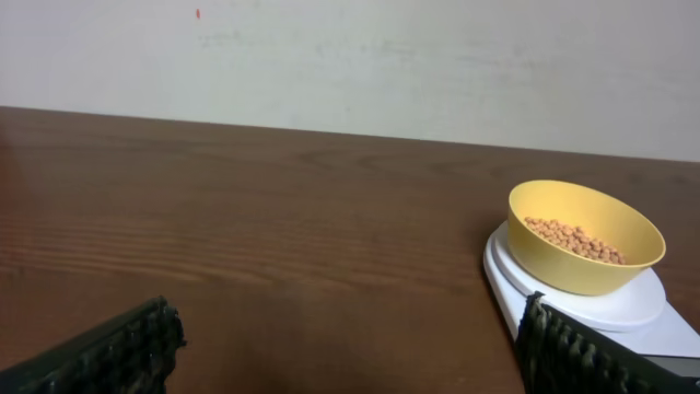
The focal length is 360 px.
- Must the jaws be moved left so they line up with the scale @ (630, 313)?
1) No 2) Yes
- 1
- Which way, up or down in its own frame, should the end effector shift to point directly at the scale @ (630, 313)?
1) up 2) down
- 2
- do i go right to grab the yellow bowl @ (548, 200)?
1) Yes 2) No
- 1
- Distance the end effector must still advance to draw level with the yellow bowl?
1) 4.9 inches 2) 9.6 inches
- 2
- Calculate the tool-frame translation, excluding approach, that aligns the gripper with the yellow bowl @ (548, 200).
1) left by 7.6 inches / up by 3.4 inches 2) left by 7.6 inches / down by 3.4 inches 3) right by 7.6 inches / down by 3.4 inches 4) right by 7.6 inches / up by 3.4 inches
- 3
